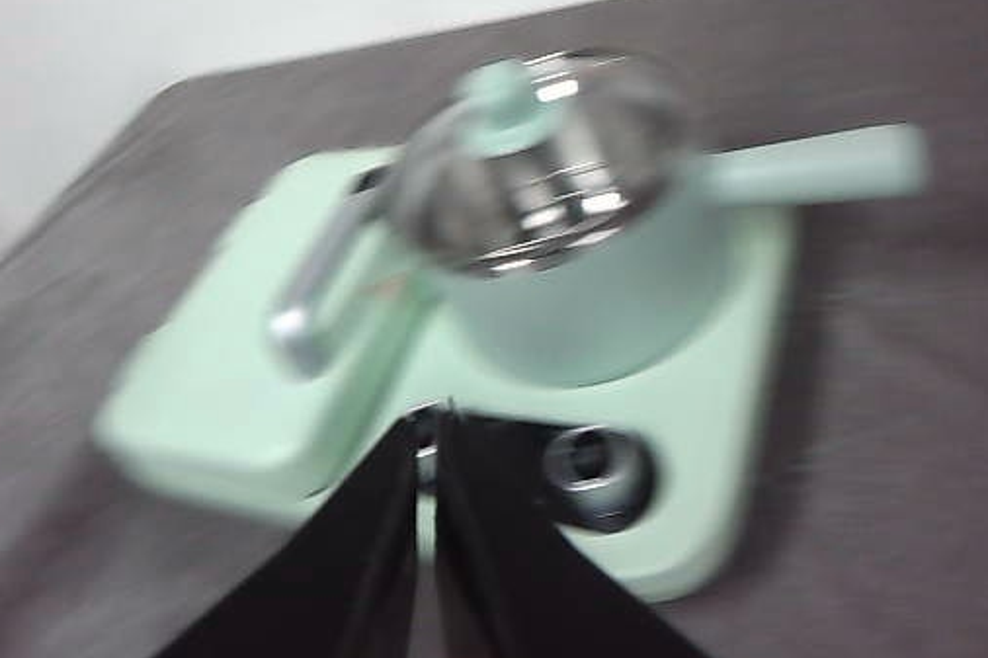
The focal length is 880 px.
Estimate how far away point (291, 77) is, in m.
0.99
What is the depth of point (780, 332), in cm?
46.2
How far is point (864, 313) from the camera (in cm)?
44.9
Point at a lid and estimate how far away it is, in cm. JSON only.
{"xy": [551, 149], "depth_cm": 41.7}
